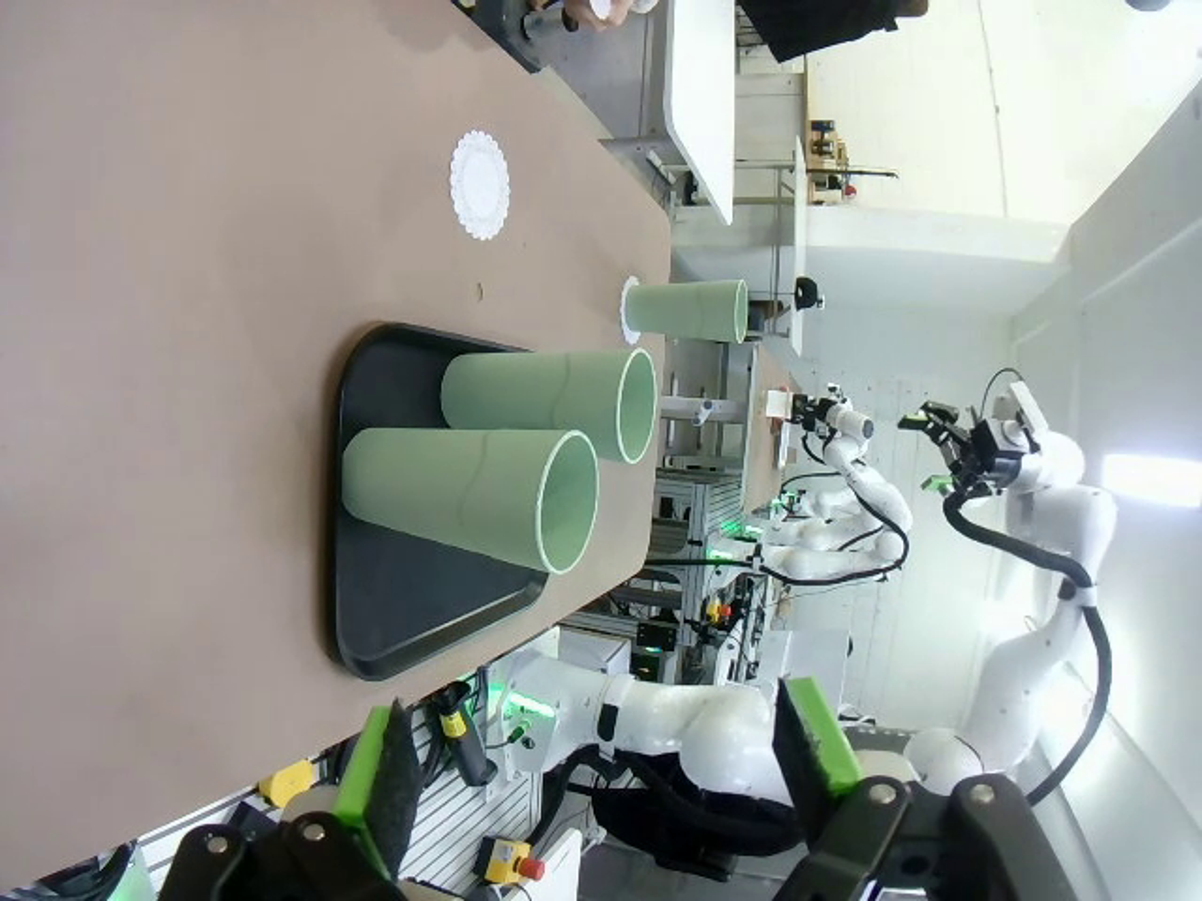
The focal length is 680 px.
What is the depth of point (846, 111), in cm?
388.4
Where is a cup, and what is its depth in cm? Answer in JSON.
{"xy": [508, 496], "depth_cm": 37.2}
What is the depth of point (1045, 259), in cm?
318.5
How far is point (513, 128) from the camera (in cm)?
59.8
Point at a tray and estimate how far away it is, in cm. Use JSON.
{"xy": [406, 595], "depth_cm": 52.2}
